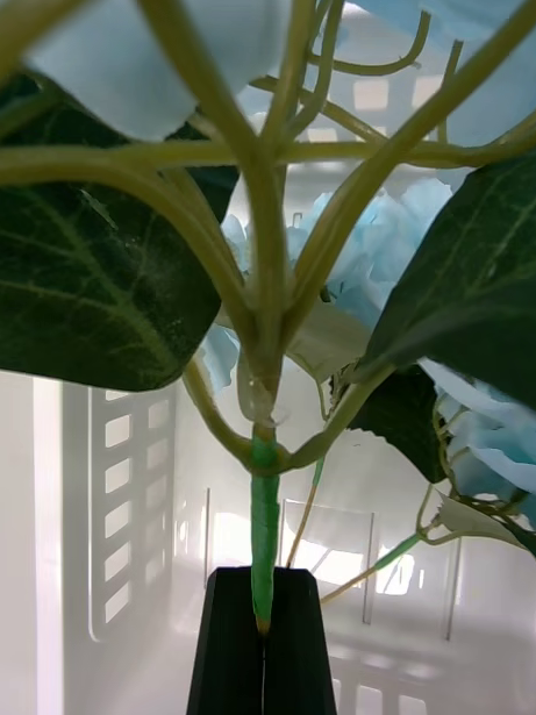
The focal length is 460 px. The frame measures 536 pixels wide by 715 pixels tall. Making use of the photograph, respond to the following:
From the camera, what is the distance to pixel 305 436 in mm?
282

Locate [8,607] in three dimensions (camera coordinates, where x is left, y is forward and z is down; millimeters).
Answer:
(206, 358, 199)

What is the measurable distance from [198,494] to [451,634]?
177 millimetres

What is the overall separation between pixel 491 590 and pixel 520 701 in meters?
0.069

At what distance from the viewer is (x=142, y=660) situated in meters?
0.285

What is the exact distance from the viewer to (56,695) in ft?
0.720

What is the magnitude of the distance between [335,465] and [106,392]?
0.464ft

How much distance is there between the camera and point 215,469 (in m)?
0.299

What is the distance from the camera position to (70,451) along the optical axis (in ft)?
0.688

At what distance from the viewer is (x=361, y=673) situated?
28.6cm

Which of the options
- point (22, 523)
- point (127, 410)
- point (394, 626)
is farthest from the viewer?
point (22, 523)

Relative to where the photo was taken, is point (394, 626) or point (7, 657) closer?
point (394, 626)

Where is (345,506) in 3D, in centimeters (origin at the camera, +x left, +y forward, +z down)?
(-4.8, 28.1, 9.2)

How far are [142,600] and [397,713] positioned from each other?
0.537 feet

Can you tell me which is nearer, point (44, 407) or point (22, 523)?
point (44, 407)

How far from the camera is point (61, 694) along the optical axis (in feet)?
0.719

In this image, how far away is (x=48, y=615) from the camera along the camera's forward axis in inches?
8.51

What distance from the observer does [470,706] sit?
0.269 metres

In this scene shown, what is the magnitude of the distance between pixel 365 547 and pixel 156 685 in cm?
15.2

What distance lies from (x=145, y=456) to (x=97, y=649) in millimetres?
103

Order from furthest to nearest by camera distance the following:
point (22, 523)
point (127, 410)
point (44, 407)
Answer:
point (22, 523)
point (127, 410)
point (44, 407)

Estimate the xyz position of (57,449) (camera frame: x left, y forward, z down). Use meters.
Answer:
(0.095, 0.204, 0.042)

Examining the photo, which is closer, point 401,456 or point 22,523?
point 401,456
